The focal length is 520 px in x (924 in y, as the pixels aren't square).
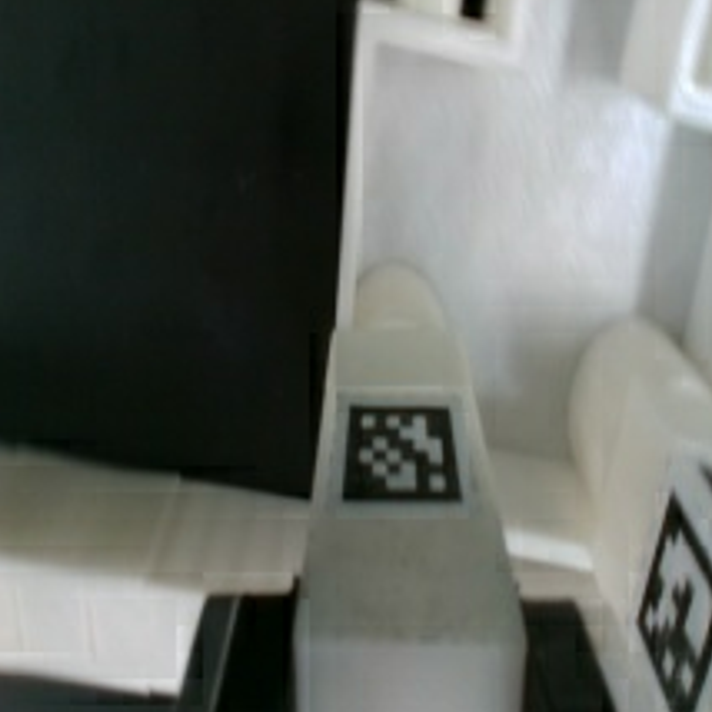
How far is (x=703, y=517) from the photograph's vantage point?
99 mm

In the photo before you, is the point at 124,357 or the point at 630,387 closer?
the point at 630,387

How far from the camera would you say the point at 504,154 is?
0.142 m

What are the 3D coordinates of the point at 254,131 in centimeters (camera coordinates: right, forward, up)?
(-2.8, 14.6, 3.5)

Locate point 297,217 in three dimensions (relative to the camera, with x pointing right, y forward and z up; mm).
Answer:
(-17, 150, 22)

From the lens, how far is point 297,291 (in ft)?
0.509

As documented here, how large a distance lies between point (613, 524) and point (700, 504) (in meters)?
0.029

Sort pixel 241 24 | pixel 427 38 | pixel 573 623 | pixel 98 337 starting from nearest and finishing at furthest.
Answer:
1. pixel 573 623
2. pixel 427 38
3. pixel 241 24
4. pixel 98 337

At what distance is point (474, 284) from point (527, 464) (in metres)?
0.036

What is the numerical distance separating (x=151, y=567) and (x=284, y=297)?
2.25 inches

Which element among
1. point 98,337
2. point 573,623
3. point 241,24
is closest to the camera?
point 573,623

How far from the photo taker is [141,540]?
156 mm

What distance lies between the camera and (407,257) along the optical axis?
14.9cm

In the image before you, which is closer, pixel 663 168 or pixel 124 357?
pixel 663 168

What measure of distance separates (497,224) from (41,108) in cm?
12.7

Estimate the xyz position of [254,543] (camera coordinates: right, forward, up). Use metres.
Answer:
(-0.031, 0.162, -0.032)

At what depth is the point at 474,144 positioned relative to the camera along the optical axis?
0.464ft

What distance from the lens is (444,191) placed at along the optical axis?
0.145 m

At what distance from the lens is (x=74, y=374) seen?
165mm

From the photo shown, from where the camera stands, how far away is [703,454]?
109mm

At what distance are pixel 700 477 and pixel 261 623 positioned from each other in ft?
0.290

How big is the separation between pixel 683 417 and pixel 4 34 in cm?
18.0

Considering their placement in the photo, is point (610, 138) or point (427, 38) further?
point (610, 138)
